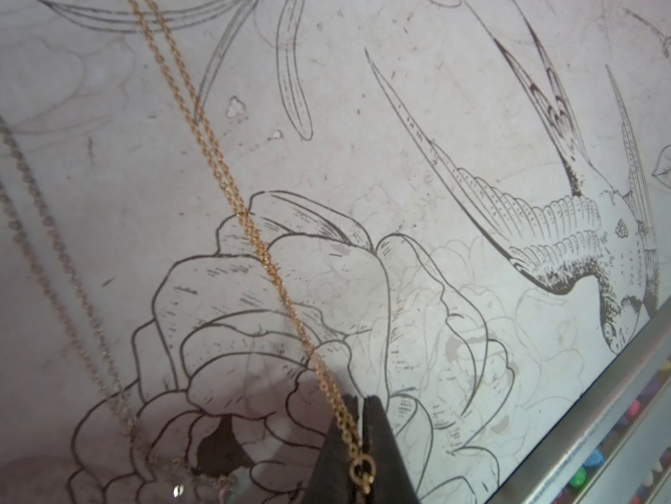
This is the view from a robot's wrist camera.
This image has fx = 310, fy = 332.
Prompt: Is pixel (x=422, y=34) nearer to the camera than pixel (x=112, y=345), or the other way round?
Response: pixel (x=112, y=345)

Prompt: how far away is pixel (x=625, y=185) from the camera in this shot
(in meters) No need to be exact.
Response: 0.14 m

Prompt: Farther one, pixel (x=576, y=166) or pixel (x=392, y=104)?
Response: pixel (x=576, y=166)

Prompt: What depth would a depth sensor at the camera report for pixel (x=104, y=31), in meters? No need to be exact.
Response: 0.09 m

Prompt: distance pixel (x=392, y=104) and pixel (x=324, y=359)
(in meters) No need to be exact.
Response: 0.09 m

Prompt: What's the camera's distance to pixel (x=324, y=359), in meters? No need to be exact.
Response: 0.10 m

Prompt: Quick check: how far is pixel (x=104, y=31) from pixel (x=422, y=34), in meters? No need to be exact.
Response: 0.11 m

